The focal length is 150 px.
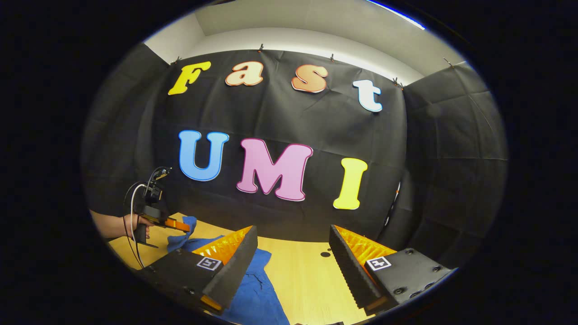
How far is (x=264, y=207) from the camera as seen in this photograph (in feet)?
2.412

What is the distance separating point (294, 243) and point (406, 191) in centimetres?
78.0

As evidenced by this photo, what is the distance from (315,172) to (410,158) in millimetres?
646

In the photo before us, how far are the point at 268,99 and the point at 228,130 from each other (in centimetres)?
28.7

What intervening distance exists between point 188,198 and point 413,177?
4.664ft

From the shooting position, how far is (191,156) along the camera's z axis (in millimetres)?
685

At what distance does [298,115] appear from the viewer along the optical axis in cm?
69.6

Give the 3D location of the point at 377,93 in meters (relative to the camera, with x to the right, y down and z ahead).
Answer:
(0.575, -0.542, 0.702)

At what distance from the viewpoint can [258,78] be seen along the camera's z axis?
0.696m

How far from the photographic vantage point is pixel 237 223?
758mm

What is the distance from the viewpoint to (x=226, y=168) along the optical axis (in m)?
0.710

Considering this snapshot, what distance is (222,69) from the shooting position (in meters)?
0.658

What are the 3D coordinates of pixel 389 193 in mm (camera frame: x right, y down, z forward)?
(603, 188, 717)

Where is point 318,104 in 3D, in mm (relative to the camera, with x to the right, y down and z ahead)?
(149, -375, 697)

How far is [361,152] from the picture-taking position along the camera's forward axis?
0.705 metres

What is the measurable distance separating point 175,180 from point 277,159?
0.690m

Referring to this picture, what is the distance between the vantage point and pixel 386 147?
0.706 meters

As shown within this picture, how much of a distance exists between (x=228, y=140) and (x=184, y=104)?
0.461 metres
